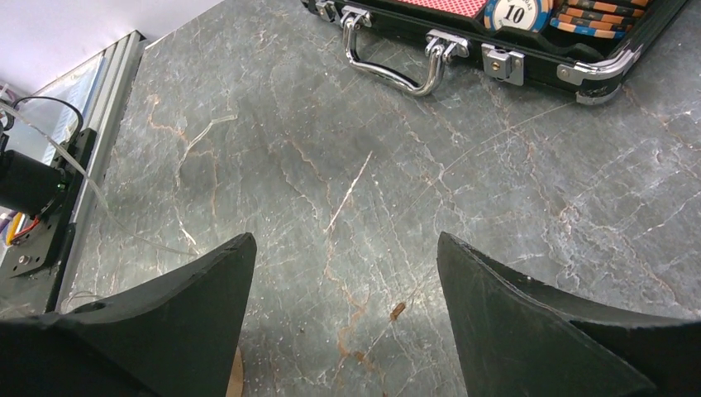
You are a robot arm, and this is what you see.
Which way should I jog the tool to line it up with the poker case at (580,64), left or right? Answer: right
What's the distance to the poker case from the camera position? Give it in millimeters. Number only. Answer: 183
